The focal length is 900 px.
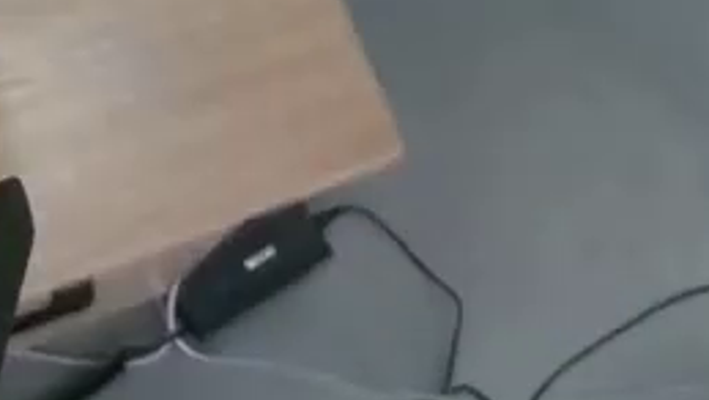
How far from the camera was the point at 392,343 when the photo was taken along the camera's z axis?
3.635ft

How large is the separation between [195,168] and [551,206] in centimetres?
88.2

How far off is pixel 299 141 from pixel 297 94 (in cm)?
2.2

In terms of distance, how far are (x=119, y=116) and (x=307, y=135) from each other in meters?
0.08

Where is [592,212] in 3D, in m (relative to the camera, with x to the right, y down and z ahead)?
(0.319, 0.018, 1.223)

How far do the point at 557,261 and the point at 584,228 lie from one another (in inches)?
2.50

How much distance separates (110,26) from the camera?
1.258 feet

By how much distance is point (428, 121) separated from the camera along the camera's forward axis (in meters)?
1.15

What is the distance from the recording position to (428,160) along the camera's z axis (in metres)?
1.14

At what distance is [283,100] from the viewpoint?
404 millimetres

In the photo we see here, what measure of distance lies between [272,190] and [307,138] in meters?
0.03

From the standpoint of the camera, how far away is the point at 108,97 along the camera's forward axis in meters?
0.38

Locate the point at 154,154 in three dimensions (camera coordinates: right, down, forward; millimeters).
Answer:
(-86, -19, 379)

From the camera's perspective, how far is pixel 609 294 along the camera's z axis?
1.21 m

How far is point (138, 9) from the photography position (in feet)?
1.28

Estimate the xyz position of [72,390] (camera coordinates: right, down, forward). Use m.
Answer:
(-0.314, 0.212, 0.968)

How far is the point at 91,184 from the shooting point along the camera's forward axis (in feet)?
1.20
